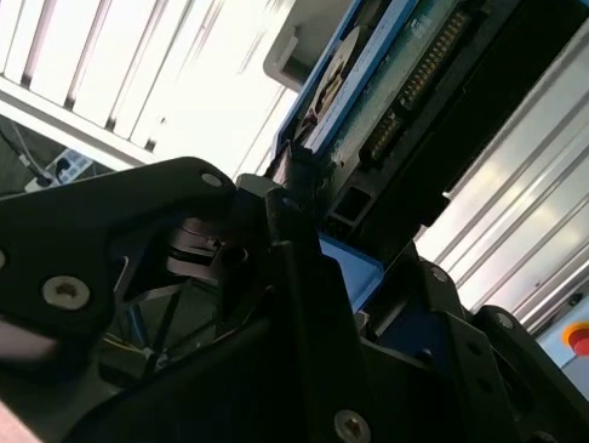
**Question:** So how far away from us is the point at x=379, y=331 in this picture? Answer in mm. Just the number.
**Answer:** 130

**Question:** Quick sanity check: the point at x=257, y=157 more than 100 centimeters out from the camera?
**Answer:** No

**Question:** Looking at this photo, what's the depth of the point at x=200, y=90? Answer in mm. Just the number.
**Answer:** 435

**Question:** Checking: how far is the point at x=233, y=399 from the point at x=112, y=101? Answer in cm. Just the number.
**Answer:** 43

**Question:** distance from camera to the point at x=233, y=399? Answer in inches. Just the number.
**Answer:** 3

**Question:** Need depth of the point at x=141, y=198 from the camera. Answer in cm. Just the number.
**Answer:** 10

